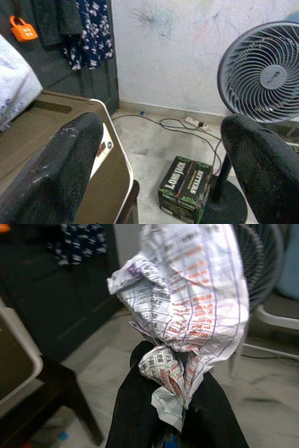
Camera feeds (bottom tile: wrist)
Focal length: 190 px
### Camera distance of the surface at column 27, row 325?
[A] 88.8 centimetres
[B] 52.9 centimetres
A

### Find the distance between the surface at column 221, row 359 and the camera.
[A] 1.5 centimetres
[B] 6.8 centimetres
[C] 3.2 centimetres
B

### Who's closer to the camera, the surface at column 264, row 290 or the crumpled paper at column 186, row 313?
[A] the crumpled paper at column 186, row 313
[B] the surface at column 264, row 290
A

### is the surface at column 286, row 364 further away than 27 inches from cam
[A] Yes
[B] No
A

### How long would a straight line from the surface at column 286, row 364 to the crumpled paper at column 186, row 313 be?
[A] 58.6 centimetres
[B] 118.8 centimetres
B

